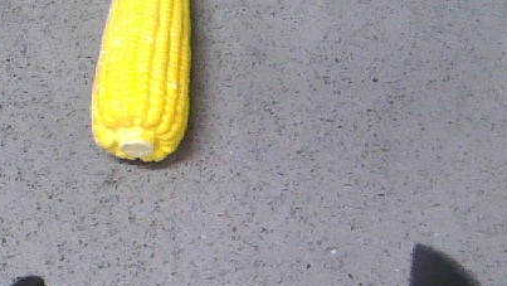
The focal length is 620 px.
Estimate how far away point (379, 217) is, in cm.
32.0
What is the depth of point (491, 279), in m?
0.300
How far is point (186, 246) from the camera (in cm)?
31.0
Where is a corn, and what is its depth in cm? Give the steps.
Location: (141, 91)
Edges: (102, 42), (188, 45)
Apparent size = √((188 - 102)² + (45 - 42)²) = 86 px
Physical size ≈ 4.8 cm
Distance from the camera = focal length · physical size / apparent size = 620 · 4.8 / 86 = 34.6 cm
